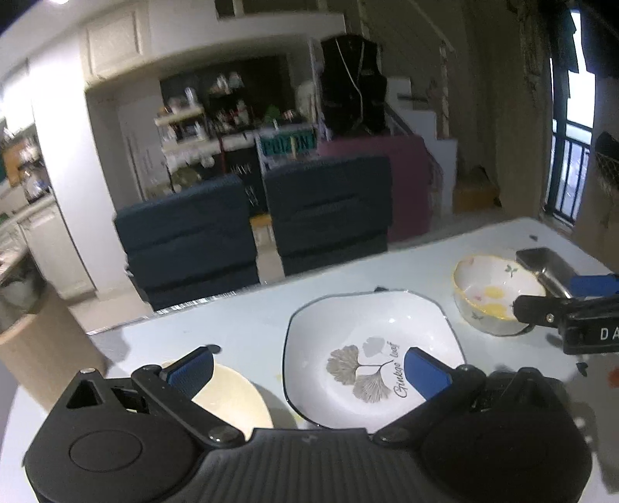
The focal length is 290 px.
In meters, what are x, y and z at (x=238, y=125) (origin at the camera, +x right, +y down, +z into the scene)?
(-0.444, -1.002, 1.598)

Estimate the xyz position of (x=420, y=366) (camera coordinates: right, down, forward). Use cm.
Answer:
(5.0, 3.7, 11.9)

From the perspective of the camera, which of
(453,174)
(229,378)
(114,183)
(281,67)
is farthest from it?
(453,174)

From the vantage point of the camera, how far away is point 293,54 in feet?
5.068

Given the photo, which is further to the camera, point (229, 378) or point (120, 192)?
point (120, 192)

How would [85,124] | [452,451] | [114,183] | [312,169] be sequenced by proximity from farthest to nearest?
[114,183] → [85,124] → [312,169] → [452,451]

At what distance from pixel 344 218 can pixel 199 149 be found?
125.4 cm

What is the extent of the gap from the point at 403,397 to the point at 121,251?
1940 millimetres

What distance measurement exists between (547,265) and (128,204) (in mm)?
2167

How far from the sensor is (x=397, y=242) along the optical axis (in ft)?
6.467

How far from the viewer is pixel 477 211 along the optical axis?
2.280 metres

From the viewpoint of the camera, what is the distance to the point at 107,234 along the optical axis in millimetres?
1530

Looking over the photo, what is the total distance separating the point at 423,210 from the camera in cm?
191.4

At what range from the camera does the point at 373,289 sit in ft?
1.379

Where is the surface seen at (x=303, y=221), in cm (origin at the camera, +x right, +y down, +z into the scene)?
(-1.6, -16.8, 77.4)

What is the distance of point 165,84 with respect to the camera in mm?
1457

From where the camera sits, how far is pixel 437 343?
0.980ft

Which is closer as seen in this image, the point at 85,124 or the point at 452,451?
the point at 452,451

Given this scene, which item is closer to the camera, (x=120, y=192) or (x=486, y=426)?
(x=486, y=426)

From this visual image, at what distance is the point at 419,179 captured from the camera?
177.6 centimetres

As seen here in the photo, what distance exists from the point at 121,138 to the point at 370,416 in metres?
2.245

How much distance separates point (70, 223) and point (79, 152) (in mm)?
478

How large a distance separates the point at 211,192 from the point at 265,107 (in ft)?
4.841
